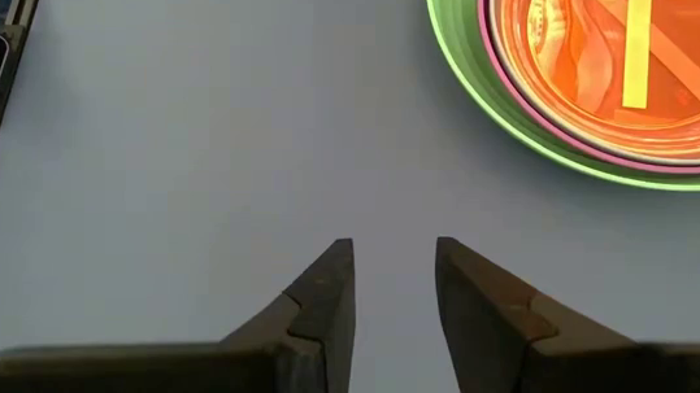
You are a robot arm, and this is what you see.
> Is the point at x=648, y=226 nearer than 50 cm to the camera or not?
Yes.
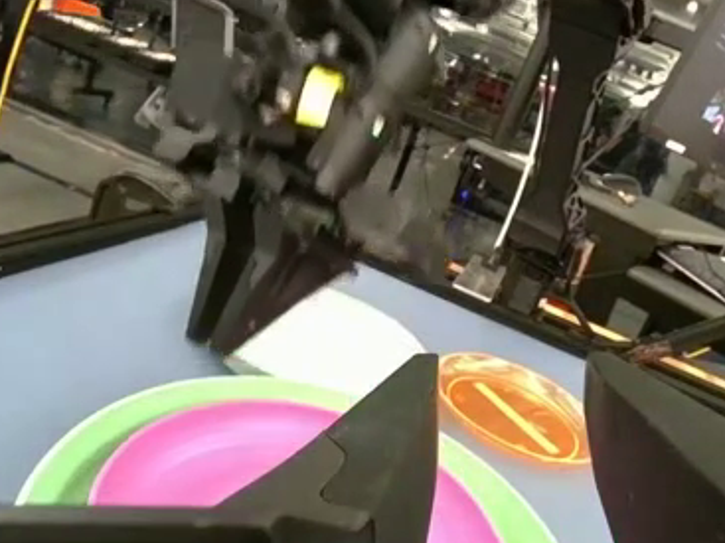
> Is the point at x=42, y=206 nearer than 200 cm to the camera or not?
No.
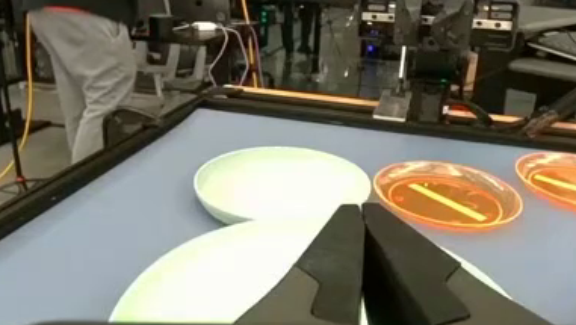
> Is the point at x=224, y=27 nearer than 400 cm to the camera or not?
Yes.
